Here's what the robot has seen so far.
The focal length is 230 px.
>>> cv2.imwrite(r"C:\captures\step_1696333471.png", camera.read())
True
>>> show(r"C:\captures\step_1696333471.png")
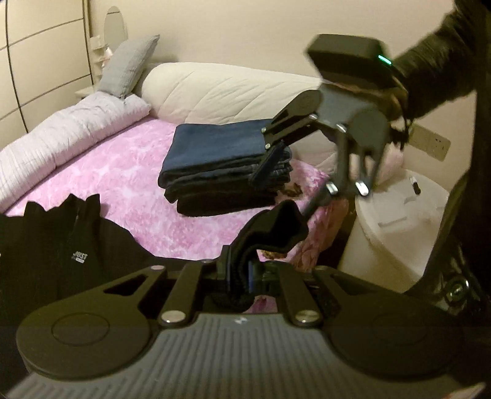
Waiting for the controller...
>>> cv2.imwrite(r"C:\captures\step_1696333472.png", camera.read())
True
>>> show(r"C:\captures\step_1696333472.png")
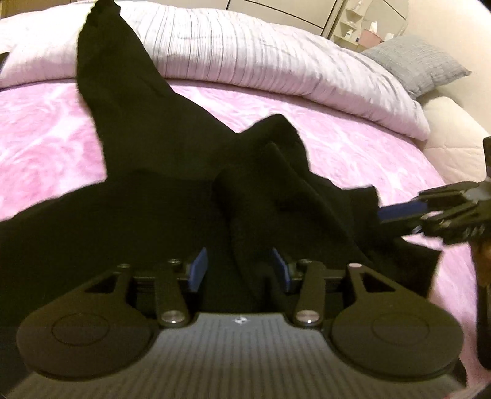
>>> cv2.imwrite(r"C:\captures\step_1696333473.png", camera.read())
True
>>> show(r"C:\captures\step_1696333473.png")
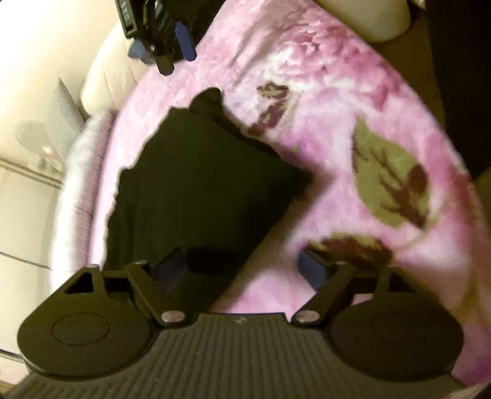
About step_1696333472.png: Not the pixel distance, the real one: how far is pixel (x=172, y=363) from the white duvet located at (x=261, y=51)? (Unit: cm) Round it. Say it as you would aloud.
Forty-nine centimetres.

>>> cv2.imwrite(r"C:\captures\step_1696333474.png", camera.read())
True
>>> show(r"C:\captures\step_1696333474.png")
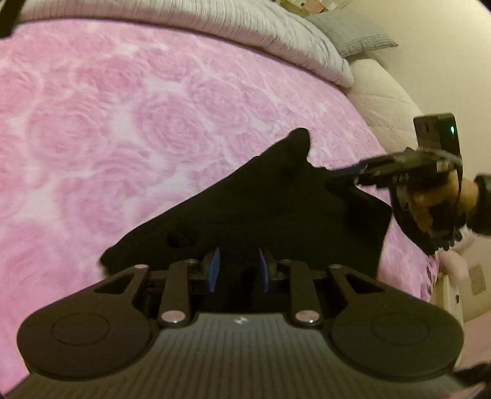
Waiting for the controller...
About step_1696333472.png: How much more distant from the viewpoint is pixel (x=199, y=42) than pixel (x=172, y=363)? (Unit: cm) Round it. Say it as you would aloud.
Thirty-two centimetres.

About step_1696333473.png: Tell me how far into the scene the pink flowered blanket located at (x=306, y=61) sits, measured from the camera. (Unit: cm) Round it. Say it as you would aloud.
Twenty centimetres.

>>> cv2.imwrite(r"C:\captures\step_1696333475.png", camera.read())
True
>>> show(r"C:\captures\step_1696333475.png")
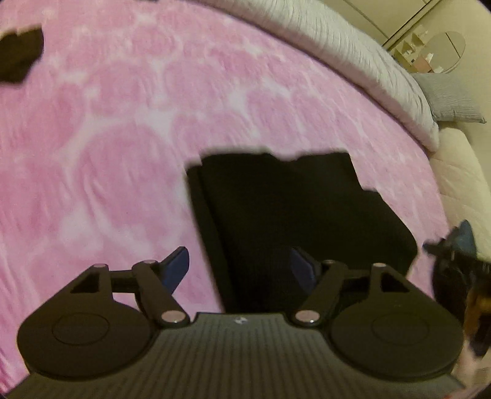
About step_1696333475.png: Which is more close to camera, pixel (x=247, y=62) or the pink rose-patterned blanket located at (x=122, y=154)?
The pink rose-patterned blanket located at (x=122, y=154).

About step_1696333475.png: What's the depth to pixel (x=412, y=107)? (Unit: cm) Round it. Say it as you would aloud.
Seventy-two centimetres.

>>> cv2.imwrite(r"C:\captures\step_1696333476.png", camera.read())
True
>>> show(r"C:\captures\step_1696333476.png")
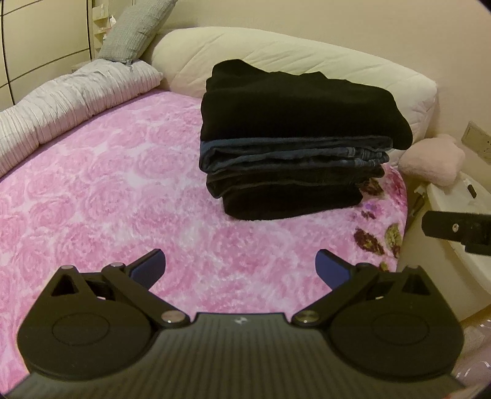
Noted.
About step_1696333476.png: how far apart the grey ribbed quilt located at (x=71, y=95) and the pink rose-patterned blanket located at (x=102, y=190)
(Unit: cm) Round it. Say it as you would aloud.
Forty-nine centimetres.

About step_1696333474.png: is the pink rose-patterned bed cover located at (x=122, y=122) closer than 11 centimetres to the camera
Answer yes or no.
No.

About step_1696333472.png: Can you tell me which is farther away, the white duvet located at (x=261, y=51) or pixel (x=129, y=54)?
The white duvet located at (x=261, y=51).

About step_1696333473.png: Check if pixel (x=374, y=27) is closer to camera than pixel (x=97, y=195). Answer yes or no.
Yes.

